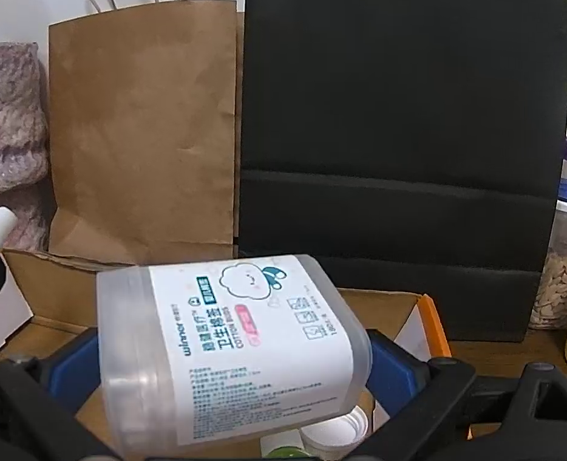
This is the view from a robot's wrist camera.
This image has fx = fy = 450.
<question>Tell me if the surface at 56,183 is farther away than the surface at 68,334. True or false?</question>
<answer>true</answer>
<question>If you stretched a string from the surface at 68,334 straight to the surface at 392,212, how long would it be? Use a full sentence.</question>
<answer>From the surface at 68,334 to the surface at 392,212 it is 275 mm.</answer>
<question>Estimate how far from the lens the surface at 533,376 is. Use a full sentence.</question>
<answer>Seen from the camera, the surface at 533,376 lies at a depth of 82 mm.</answer>
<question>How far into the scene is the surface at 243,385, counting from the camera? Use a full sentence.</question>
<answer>From the viewpoint of this photo, the surface at 243,385 is 114 mm away.</answer>
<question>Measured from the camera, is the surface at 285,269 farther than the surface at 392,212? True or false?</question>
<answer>false</answer>
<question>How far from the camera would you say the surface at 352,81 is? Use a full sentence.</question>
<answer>The distance from the camera to the surface at 352,81 comes out to 311 mm.</answer>
